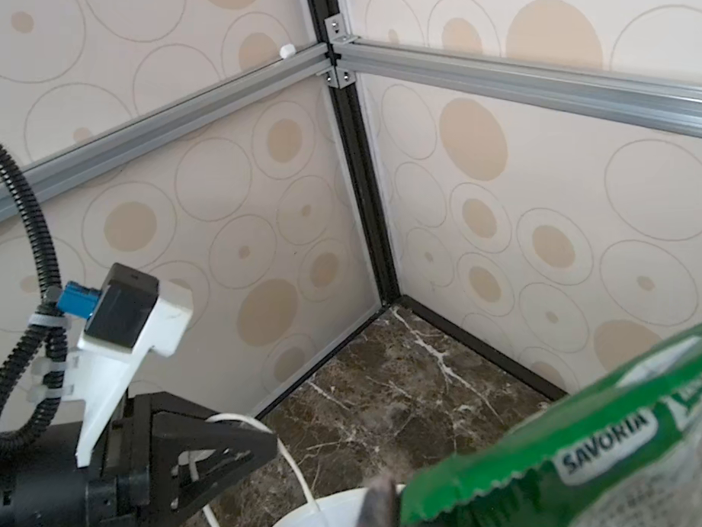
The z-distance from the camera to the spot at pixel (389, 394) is 76.4 cm.
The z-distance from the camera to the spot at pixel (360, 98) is 73.9 cm.
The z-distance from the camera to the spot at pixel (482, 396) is 72.3 cm.
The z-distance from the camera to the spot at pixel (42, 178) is 53.8 cm.
